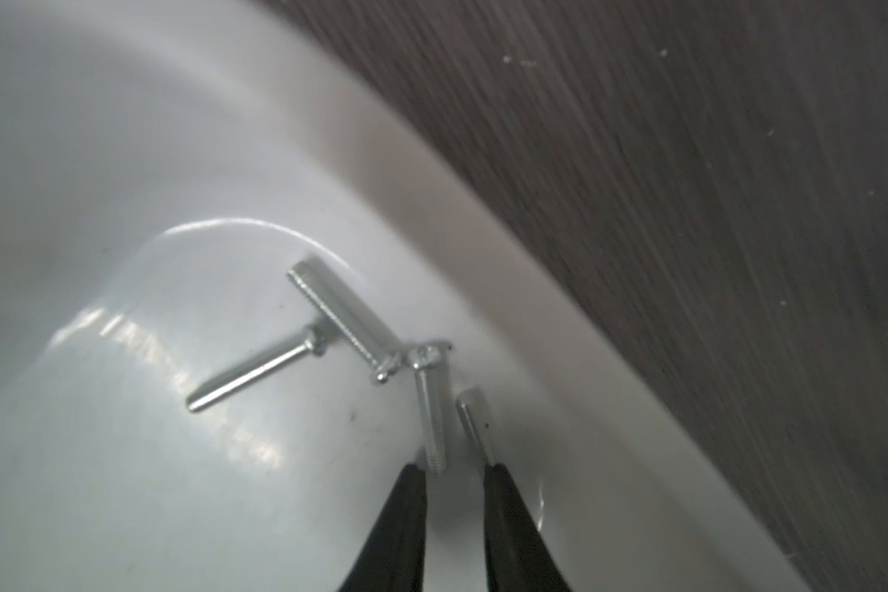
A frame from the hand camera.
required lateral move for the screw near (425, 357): Left
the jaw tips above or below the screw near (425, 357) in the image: Below
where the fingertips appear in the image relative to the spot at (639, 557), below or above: Above
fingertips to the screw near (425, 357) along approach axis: 0.8 centimeters
